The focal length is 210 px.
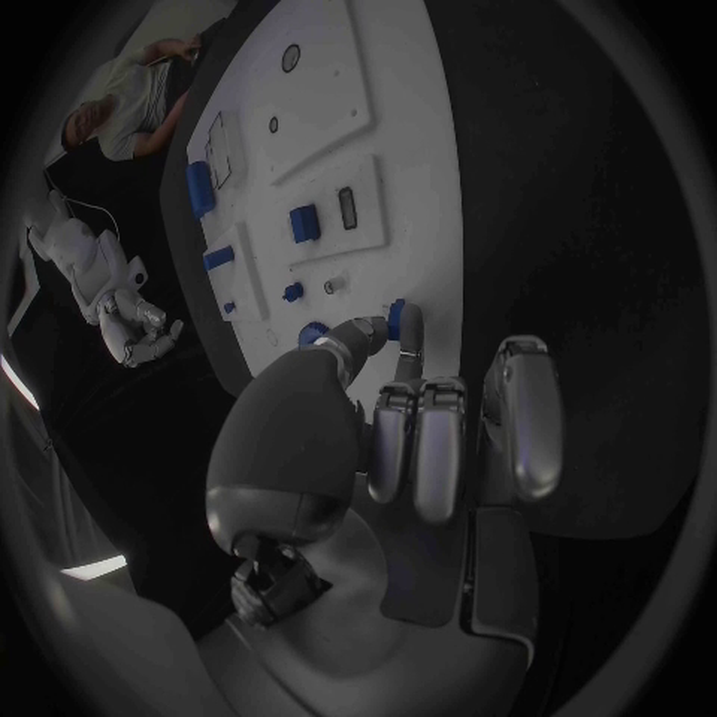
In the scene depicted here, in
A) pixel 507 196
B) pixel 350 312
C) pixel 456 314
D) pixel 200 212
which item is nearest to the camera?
pixel 507 196

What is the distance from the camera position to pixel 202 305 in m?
0.424

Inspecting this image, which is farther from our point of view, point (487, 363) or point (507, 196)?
point (487, 363)

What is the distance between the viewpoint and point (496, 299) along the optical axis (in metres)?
0.118

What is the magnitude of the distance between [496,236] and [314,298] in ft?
0.549

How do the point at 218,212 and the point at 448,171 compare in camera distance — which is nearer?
the point at 448,171

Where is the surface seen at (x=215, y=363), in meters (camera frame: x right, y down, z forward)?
(-0.469, 0.011, 0.557)

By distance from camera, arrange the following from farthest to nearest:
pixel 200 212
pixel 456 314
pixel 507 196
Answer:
pixel 200 212 > pixel 456 314 > pixel 507 196

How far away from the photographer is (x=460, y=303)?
5.08 inches

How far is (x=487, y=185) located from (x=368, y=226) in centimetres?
8.2

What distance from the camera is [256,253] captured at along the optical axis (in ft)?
0.724

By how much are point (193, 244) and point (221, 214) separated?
19.2 centimetres

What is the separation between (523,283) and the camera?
10.3 cm

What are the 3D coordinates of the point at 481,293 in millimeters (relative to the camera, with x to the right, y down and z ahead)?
(81, -36, 122)

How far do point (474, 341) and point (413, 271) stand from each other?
6.2 centimetres

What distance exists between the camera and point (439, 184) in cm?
10.2

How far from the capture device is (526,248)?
3.69 inches

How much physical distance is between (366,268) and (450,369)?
9.4cm

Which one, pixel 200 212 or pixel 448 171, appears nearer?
pixel 448 171

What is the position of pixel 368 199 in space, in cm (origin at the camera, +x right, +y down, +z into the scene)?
(0.4, -8.7, 12.2)

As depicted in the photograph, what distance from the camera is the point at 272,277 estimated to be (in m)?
0.224

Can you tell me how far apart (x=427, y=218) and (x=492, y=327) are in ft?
0.246

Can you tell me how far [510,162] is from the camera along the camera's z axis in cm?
7.7
